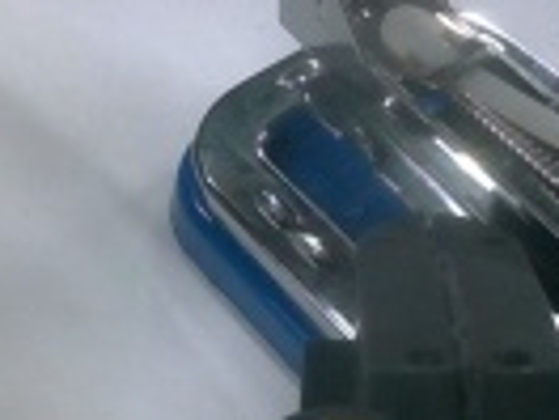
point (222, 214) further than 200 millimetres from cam no
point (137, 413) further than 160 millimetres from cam no
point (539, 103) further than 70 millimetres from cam yes
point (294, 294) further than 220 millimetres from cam no
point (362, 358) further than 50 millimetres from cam yes
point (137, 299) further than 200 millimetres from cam no
